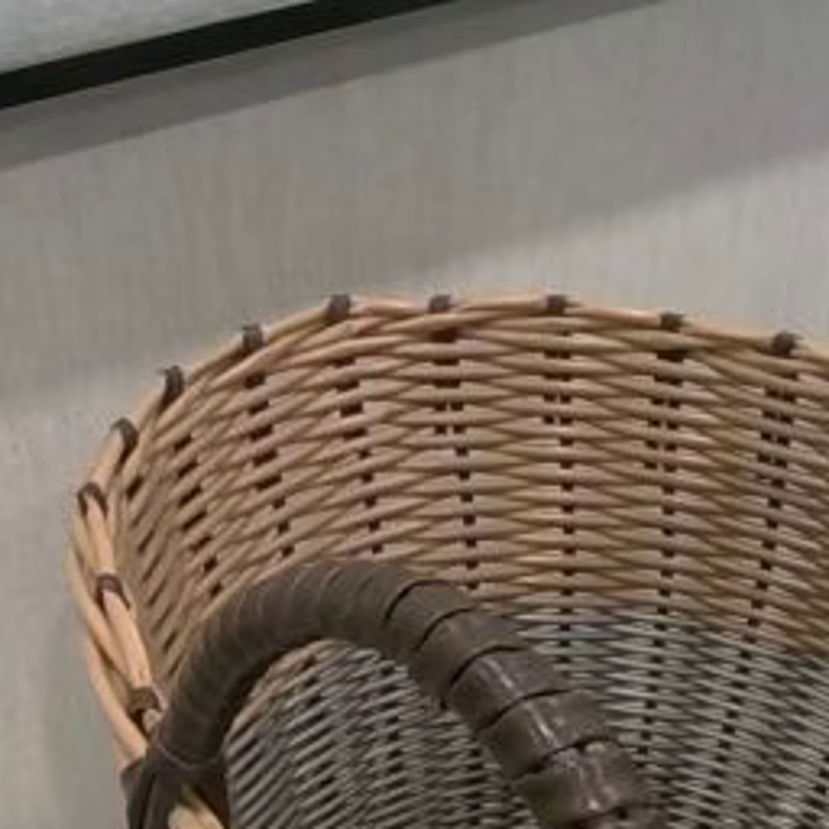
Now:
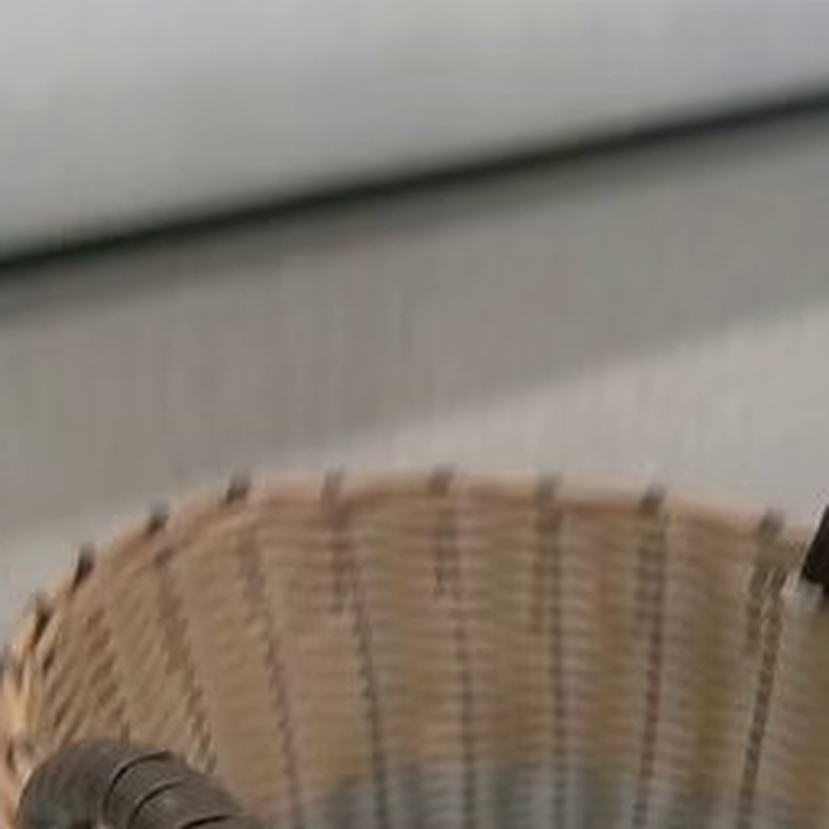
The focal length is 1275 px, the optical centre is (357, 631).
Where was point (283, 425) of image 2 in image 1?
[350, 258]
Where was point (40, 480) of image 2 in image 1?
[97, 322]
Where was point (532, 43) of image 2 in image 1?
out of view
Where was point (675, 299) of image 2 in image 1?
[769, 111]
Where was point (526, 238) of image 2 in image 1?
[607, 43]
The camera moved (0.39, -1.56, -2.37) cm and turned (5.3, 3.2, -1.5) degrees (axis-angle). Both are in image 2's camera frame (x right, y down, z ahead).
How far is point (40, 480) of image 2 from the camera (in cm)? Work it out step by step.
Match in image 1: (97, 322)
Lens distortion: small
With the camera's turn undone = (97, 322) rotated by (-5.3, -3.2, 1.5) degrees = (34, 434)
Shift in y = 434 - 480 = -46 px
Pixels from centre = 434 - 631 = -197 px
Depth = (focal length * move down - pixels from centre * move ahead) / shift = (1275 * (-1.56) - (-197) * (-2.37)) / (-46) = (-1989 - 466.89) / (-46) = -2455.89 / (-46) = 53.4 cm
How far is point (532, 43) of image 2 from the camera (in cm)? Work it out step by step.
Match in image 1: out of view, so can't triangulate
Depth by eye ~ 54.2 cm
